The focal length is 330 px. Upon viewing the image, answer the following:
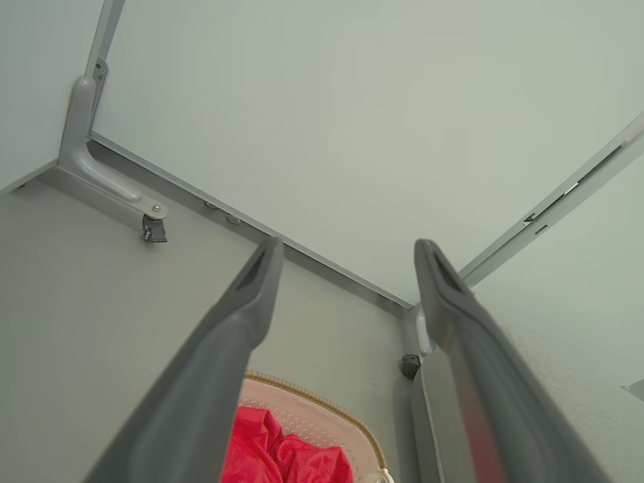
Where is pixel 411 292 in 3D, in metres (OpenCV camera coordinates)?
(0.260, 0.148, 0.937)

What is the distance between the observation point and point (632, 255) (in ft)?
2.694

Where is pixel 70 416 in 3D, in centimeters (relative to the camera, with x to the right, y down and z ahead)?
(-33.8, 23.5, 44.4)

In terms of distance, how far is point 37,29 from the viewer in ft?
1.269

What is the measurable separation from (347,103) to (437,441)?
67.3 cm

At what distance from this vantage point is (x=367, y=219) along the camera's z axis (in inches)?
31.60

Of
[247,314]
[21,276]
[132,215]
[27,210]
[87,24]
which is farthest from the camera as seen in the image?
[132,215]

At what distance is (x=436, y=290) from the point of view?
8.4 cm

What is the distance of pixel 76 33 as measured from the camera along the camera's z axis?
45.3 cm

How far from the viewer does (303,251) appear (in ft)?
2.851

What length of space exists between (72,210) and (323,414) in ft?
1.991

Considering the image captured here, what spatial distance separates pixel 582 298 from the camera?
3.024ft

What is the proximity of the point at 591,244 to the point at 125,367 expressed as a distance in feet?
3.521

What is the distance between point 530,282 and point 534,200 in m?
0.271

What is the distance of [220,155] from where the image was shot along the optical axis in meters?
0.724

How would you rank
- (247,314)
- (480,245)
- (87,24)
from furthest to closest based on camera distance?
(480,245) > (87,24) > (247,314)

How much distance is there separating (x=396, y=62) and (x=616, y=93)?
1.510 ft

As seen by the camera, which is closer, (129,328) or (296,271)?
(129,328)

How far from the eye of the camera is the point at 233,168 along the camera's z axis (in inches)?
29.21

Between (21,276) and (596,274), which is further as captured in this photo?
(596,274)

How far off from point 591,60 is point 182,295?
0.918m

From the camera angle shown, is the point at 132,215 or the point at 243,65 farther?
the point at 132,215

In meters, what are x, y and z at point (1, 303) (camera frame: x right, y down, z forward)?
(-0.473, 0.092, 0.484)
